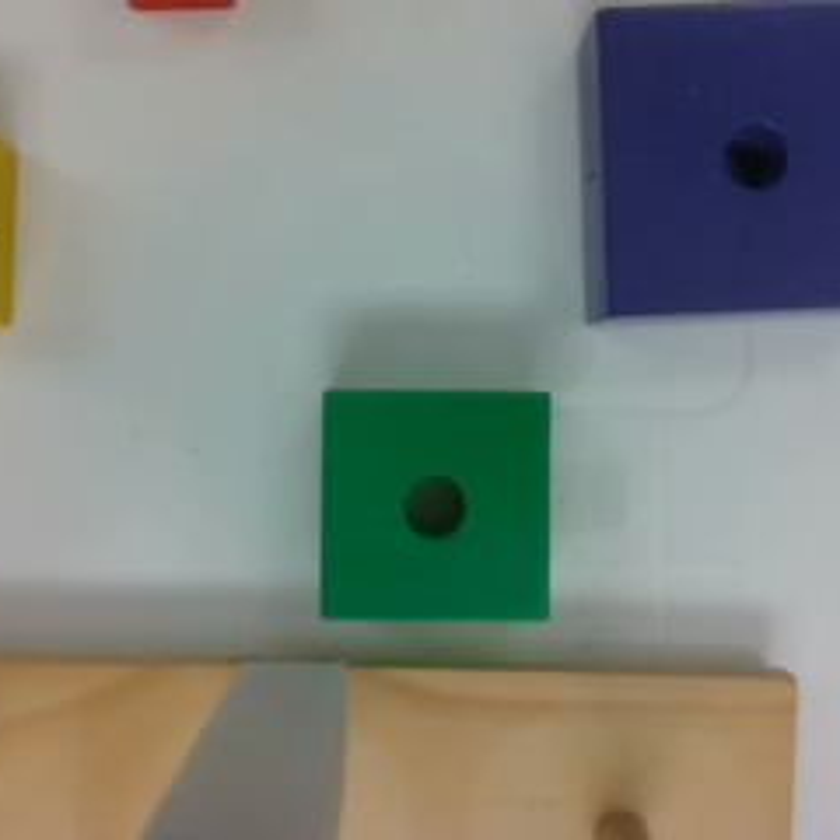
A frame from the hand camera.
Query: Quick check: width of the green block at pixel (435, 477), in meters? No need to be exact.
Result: 0.06 m
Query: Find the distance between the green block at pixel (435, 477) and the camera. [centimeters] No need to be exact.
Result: 27 cm
